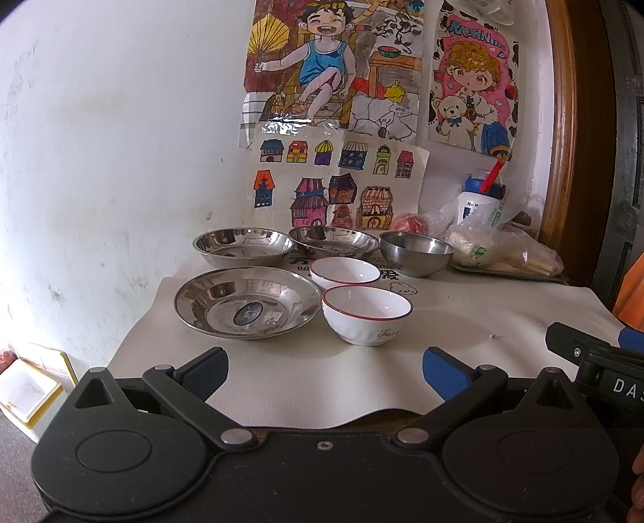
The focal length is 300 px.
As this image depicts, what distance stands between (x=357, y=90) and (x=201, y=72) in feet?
1.092

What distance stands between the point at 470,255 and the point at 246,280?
37.0 cm

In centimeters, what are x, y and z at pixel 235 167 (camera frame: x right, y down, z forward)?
(-18.5, -22.5, 57.4)

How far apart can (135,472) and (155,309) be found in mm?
297

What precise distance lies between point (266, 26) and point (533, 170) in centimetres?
74.8

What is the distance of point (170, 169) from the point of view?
55.6 centimetres

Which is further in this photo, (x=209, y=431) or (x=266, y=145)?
(x=266, y=145)

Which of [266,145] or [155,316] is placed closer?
[155,316]

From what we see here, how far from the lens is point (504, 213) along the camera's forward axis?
0.476m

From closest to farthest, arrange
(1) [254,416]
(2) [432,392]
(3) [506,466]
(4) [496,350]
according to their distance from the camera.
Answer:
(3) [506,466]
(1) [254,416]
(2) [432,392]
(4) [496,350]

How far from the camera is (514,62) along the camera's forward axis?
50.8 centimetres

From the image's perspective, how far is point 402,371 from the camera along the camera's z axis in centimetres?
24.4

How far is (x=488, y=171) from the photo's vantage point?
1.838 feet

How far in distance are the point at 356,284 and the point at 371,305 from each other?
0.031 metres

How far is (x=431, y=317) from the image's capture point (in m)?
0.341

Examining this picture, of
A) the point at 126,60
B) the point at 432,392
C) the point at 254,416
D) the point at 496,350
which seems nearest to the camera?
the point at 254,416

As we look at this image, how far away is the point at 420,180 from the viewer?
623 mm

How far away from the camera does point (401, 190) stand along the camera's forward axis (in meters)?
0.629

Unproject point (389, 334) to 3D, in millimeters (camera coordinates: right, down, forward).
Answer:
(56, 50, 256)

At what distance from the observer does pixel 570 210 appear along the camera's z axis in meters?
0.532

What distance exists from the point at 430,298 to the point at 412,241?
150 millimetres

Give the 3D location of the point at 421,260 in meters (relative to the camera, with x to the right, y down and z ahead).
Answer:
(0.143, -0.025, 0.434)

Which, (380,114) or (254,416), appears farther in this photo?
(380,114)
